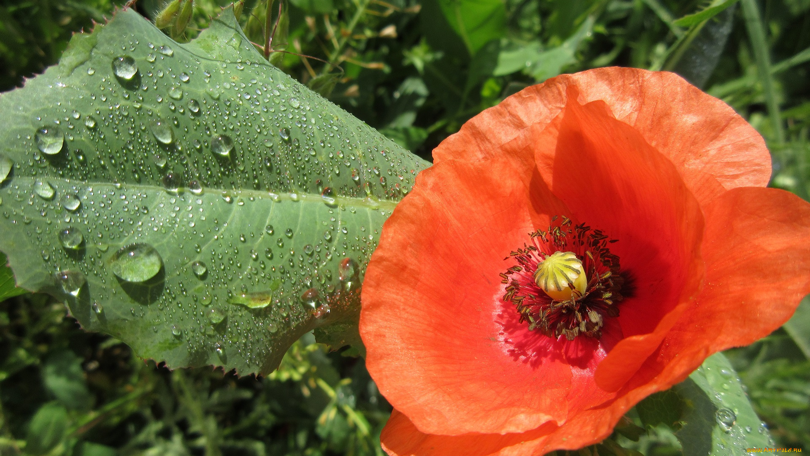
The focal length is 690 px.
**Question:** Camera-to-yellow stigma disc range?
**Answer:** 4.5 in

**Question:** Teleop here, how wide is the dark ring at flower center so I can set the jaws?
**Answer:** 0.8 in

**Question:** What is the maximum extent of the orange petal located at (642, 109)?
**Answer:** 1.8 in

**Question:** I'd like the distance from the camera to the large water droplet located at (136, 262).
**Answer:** 3.9 in

